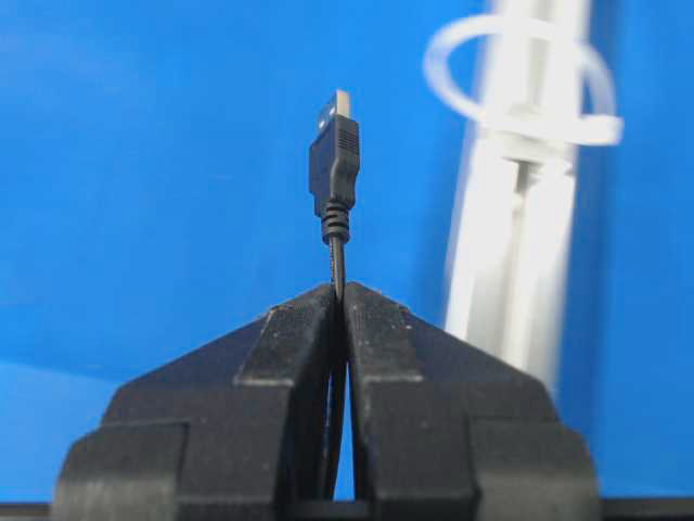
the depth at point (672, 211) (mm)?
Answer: 243mm
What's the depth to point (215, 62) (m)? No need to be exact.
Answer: 0.27m
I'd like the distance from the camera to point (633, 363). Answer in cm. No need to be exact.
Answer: 22cm
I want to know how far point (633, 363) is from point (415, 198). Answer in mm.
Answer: 89mm
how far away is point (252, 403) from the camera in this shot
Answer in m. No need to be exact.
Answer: 0.08m
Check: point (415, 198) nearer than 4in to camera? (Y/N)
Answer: N
